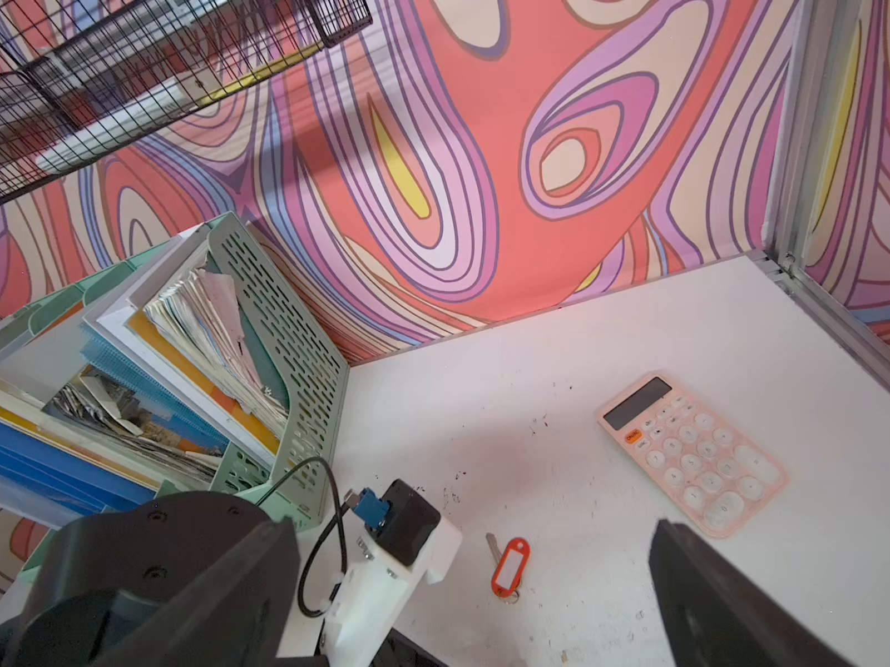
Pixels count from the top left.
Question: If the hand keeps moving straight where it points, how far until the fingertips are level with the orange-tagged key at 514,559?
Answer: 15.6 cm from the fingertips.

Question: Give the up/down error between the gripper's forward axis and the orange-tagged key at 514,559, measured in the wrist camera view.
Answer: Nudge it 23.6 cm down.

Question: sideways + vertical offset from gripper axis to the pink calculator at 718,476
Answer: It's 20.5 cm right and 16.0 cm down in the gripper's frame.

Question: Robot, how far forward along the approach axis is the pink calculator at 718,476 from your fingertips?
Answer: Close to 17.7 cm.

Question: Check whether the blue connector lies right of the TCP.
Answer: no

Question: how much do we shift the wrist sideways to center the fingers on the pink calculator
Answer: Roughly 20.5 cm right.

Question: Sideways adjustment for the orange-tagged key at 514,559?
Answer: 3.0 cm right, roughly.

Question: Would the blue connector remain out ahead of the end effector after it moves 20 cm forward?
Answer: no

